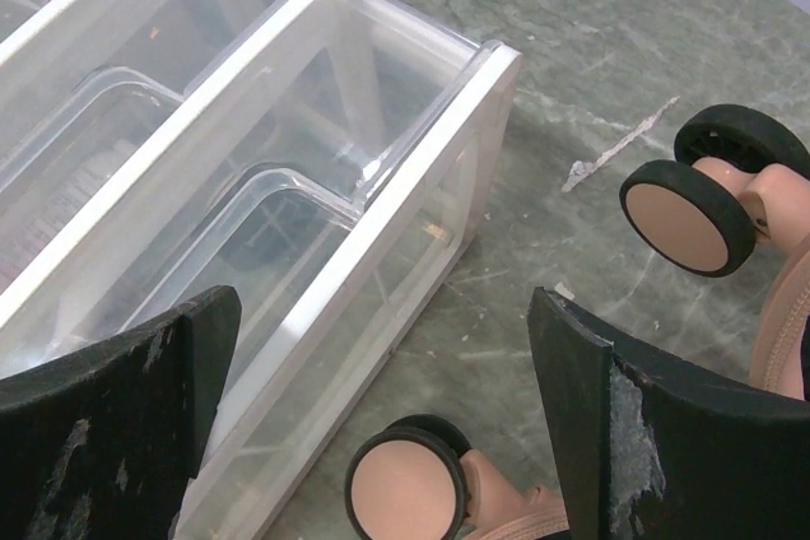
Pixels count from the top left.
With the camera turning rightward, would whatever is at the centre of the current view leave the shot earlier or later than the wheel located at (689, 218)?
Earlier.
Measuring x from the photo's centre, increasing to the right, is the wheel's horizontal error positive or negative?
Positive.
